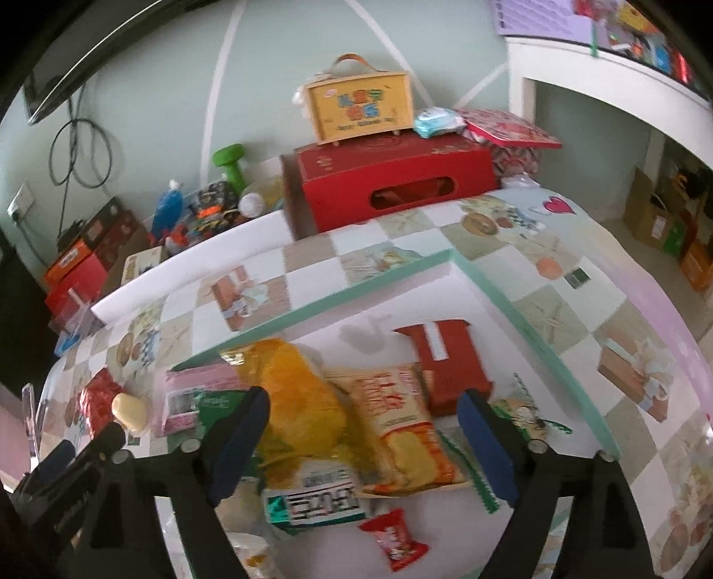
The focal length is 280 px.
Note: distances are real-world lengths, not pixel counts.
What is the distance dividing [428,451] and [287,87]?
0.65 m

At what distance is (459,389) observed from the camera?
0.16 meters

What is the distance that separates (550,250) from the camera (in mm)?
245

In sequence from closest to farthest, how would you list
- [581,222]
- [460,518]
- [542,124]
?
1. [460,518]
2. [581,222]
3. [542,124]

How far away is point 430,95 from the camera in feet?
1.61

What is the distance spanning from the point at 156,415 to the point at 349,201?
0.38m

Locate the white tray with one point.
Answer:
[513,303]

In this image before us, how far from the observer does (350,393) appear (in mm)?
161

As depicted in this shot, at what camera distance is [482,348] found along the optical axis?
0.671ft

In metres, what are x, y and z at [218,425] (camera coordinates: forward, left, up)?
(0.078, 0.048, -0.038)

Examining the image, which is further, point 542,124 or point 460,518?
point 542,124

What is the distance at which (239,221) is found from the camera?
0.45m

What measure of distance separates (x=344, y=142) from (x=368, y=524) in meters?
0.59

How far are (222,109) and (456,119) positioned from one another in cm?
48.7

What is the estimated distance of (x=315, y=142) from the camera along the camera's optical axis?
0.53 m

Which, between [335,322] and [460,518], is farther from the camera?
[335,322]

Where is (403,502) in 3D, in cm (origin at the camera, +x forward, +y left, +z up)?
(14.4, -2.7, -12.0)

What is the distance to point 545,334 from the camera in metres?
0.20
